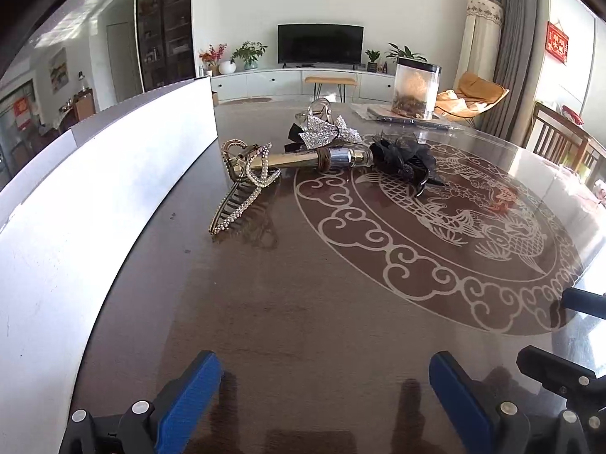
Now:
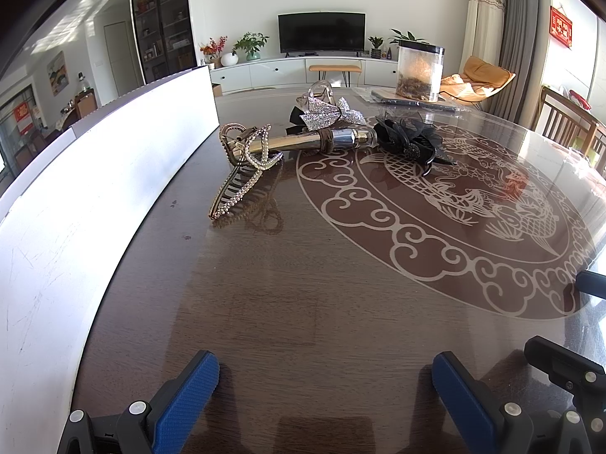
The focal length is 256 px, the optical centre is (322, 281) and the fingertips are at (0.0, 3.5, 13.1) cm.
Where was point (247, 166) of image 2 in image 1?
[247, 182]
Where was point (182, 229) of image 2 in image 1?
[181, 242]
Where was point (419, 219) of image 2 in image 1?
[411, 240]
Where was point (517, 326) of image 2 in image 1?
[503, 342]
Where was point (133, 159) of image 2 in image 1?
[133, 170]
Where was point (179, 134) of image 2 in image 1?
[179, 145]
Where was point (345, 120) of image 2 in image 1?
[342, 139]
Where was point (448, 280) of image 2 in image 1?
[438, 299]
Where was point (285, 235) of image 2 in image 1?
[281, 252]
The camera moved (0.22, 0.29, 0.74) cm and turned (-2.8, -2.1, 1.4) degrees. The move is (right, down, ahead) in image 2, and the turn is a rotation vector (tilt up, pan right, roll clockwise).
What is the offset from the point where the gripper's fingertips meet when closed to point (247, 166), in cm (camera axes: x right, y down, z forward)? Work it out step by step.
Same point in image 1: (247, 182)
Lens distortion: too large to triangulate
Estimated depth ≈ 19.2 cm
Right of the camera ≈ -6.2 cm
Down from the camera ≈ -9.6 cm
From the fingertips = (right, down, depth) - fingertips = (-6.2, -9.6, 19.2) - (0.0, 3.5, 13.1) = (-6.2, -13.1, 6.1) cm
Is that point where the fingertips would close? no
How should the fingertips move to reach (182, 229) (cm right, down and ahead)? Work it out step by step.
Same point in image 1: (181, 242)
Lens distortion: too large to triangulate
Estimated depth ≈ 17.5 cm
Right of the camera ≈ -10.9 cm
Down from the camera ≈ -4.0 cm
From the fingertips = (right, down, depth) - fingertips = (-10.9, -4.0, 17.5) - (0.0, 3.5, 13.1) = (-10.9, -7.5, 4.4) cm
Is that point where the fingertips would close? no
